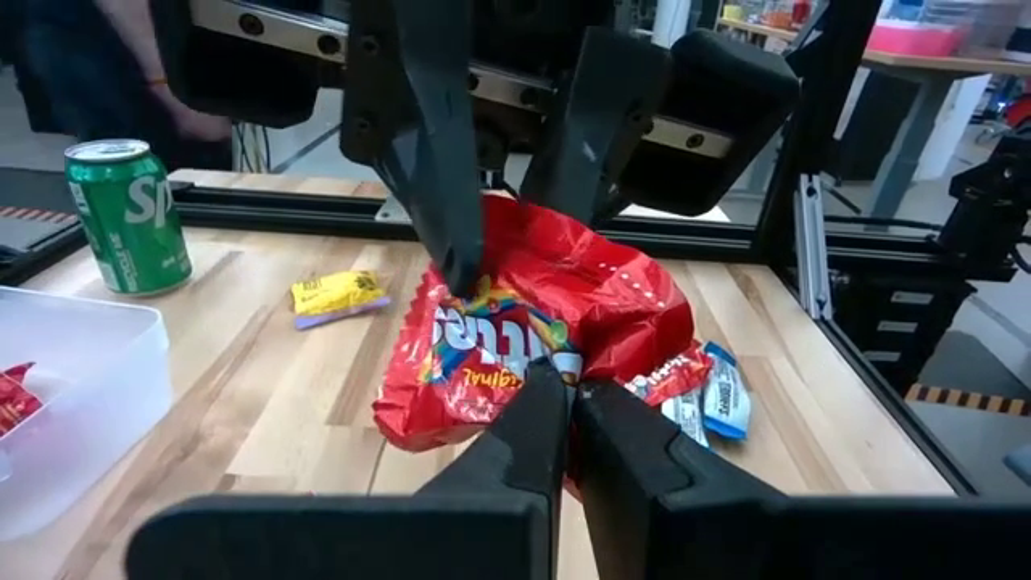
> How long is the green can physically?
126 millimetres or so.
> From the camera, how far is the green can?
Approximately 410 millimetres.
